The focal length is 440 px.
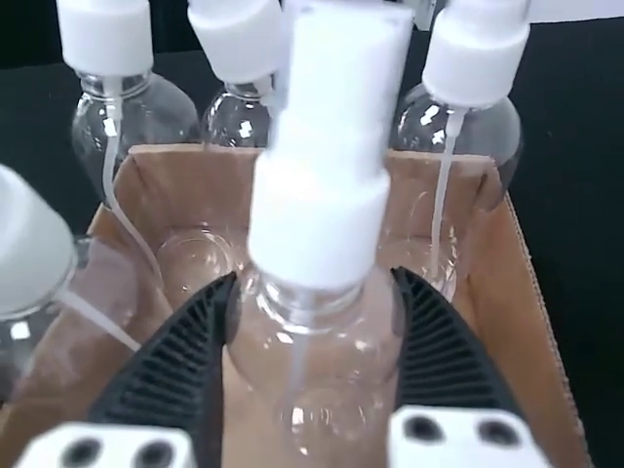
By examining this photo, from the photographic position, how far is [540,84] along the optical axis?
11.29 inches

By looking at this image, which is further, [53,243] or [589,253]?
[589,253]

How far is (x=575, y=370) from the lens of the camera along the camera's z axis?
18.7 cm

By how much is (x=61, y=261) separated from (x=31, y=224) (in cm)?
1.2

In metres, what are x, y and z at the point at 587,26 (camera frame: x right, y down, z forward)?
(0.203, -0.145, 0.318)

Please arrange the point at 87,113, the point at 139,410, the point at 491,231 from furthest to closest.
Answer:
the point at 491,231 > the point at 87,113 > the point at 139,410

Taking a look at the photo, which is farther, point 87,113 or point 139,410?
point 87,113

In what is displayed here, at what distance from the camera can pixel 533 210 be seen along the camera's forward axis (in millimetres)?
231

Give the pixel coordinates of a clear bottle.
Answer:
(312,362)

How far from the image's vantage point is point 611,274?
205mm

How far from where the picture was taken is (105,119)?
0.461ft

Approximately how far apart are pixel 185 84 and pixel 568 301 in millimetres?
241

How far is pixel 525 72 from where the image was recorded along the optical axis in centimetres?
29.5

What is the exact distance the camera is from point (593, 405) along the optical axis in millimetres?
178

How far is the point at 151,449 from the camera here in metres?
0.07

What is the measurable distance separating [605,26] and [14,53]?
2.260 ft

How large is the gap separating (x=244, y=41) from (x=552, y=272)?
0.18m

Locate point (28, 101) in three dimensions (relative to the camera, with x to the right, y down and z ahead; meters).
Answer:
(-0.170, -0.077, 0.272)
